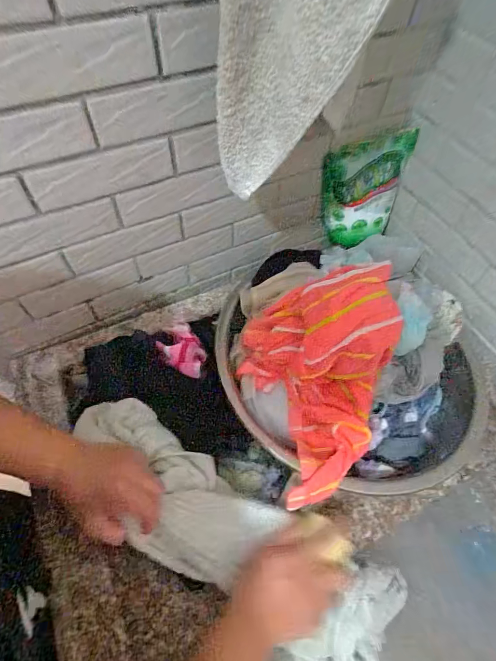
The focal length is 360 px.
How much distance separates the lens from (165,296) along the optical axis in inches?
22.65

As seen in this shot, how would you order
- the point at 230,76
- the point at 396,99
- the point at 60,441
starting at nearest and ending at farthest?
1. the point at 230,76
2. the point at 60,441
3. the point at 396,99

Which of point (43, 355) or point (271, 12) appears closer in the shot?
point (271, 12)

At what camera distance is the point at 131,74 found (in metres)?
0.319

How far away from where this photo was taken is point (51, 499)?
1.180 feet

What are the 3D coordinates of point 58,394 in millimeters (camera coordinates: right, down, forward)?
(-259, 88, 491)

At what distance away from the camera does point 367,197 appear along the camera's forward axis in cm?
57.3

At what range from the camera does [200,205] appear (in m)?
0.470

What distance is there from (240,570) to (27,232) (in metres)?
0.426

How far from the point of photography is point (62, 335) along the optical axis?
1.699 ft

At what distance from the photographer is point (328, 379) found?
0.433 meters

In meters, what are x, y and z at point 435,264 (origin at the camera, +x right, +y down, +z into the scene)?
(0.299, -0.105, 0.573)

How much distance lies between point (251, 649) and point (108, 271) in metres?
0.450

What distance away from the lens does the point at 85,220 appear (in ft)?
1.324

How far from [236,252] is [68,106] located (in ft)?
1.025

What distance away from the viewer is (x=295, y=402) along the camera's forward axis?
441mm

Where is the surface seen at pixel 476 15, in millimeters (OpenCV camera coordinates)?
(263, -362, 414)

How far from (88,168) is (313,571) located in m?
0.482

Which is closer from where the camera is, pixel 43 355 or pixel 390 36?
pixel 390 36

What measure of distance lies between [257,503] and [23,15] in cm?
50.1

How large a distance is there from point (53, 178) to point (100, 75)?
0.345 ft

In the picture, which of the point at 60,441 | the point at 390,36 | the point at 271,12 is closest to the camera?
the point at 271,12

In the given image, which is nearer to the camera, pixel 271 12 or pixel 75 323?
pixel 271 12
